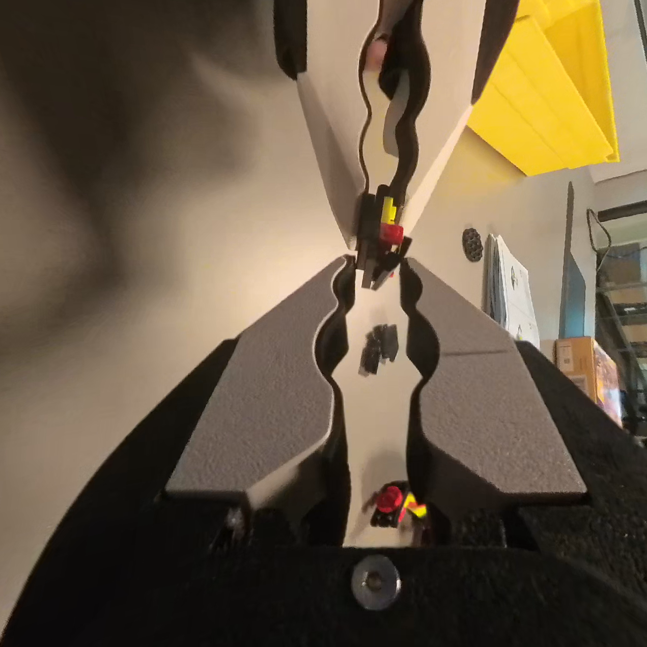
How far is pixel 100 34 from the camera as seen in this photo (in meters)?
0.166

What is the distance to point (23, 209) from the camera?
5.80 inches

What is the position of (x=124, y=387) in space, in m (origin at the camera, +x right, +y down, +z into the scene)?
(-0.070, 0.022, 0.164)

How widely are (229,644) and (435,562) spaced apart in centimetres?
2.5

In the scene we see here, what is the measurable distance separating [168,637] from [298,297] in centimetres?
7.5

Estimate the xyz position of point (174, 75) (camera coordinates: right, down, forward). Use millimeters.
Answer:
(-62, -109, 184)

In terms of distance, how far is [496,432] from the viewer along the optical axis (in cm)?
7.1

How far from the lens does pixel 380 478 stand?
25.4 cm

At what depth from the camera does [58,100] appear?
0.156 meters

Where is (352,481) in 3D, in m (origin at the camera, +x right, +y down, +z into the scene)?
(0.020, 0.089, 0.238)

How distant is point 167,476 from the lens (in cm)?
7.3

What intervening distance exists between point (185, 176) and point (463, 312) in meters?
0.141

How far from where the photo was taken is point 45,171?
5.98 inches

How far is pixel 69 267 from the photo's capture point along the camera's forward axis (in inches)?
6.10

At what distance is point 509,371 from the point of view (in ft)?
0.270

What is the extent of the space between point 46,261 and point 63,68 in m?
0.072
